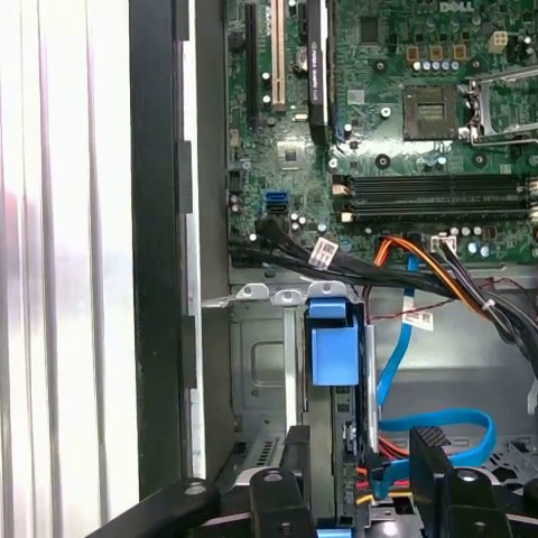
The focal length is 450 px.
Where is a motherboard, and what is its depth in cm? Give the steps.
Pixel: (354, 111)
Edges: (229, 132), (518, 132)
Size in pixels = 518 - 229 = 289 px
Physical size: about 21.9 cm
Depth = focal length * physical size / size in pixels = 450 * 21.9 / 289 = 34.1 cm
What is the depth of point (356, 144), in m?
0.344
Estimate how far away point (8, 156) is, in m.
0.366
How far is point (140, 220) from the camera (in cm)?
18.7
